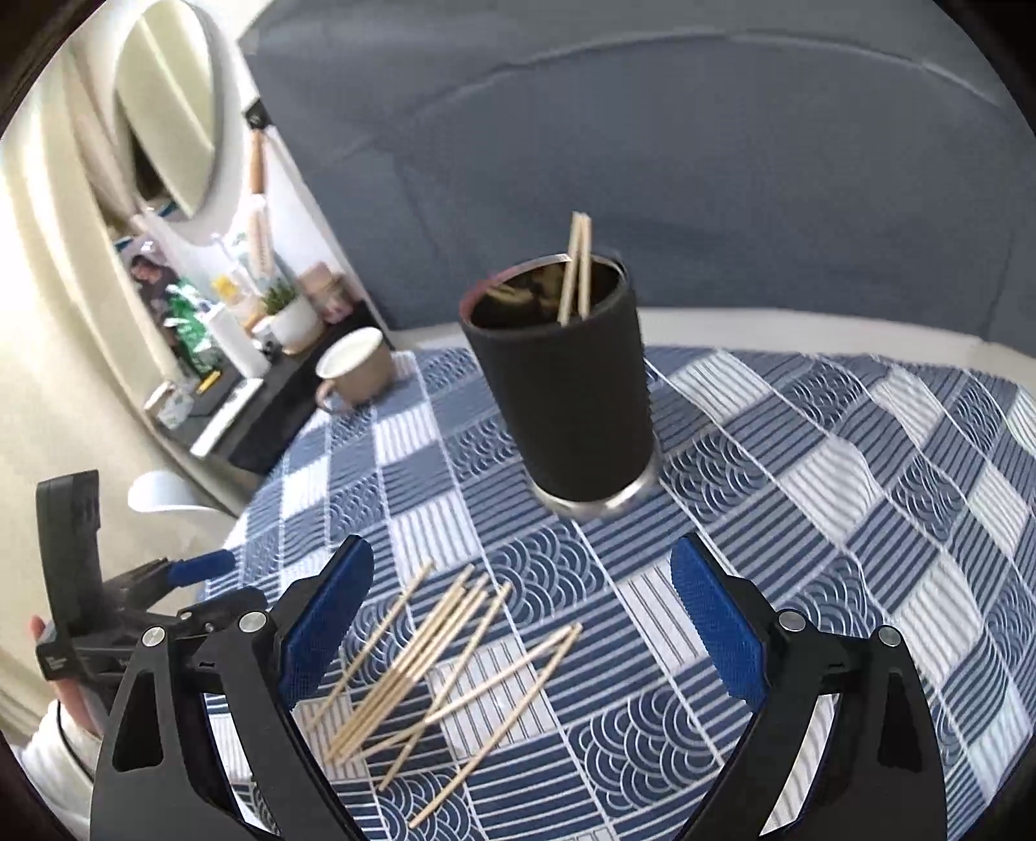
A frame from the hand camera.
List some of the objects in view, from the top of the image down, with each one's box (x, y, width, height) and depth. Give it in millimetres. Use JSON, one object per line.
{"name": "wooden chopstick", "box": [557, 212, 26, 115], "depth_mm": 248}
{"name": "black tumbler cup", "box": [460, 254, 199, 265], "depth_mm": 222}
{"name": "potted green plant", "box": [264, 281, 60, 73], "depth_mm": 545}
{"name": "brown mug", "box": [315, 327, 79, 87], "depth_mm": 461}
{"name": "wooden chopstick", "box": [325, 565, 148, 194], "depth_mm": 271}
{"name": "wooden chopstick", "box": [334, 580, 152, 178], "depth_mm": 246}

